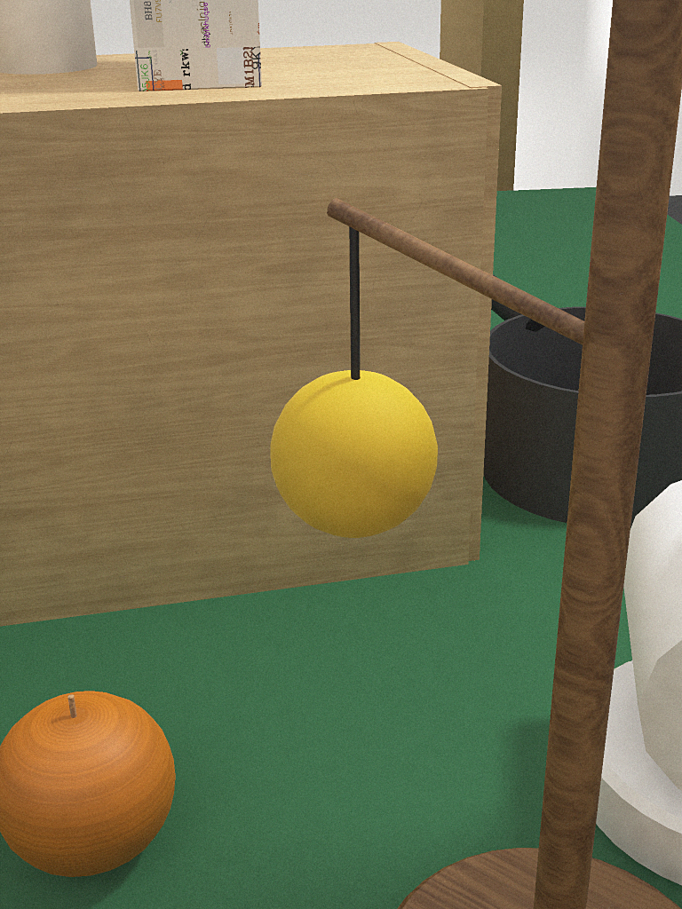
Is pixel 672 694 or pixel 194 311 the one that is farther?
pixel 194 311

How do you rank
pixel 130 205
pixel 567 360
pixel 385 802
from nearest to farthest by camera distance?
pixel 385 802, pixel 130 205, pixel 567 360

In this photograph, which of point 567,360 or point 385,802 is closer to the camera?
point 385,802

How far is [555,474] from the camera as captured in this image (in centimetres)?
72.8

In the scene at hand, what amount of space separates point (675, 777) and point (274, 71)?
0.430 meters

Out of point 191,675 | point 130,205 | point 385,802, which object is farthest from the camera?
point 191,675

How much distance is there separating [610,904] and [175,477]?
0.318 meters

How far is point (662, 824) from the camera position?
1.503 feet

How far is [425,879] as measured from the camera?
46.0cm

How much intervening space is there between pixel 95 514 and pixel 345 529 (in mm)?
295

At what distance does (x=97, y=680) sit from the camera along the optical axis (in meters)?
0.598

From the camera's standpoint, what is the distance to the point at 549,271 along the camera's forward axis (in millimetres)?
1232

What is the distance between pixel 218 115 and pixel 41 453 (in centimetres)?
20.2

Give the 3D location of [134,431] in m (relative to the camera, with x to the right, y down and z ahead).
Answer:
(-0.113, -0.012, 0.609)

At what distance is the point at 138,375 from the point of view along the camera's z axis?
59.5 centimetres

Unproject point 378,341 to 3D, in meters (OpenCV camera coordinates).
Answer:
(0.021, -0.063, 0.617)

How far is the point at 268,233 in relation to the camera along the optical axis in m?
0.577

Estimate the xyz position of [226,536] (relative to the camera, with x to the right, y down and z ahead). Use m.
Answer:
(-0.066, 0.048, 0.650)

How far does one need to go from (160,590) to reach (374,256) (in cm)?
23.2

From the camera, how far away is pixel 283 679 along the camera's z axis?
59.6 centimetres

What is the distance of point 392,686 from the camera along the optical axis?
1.934 ft

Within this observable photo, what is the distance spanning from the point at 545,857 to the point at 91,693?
0.680ft
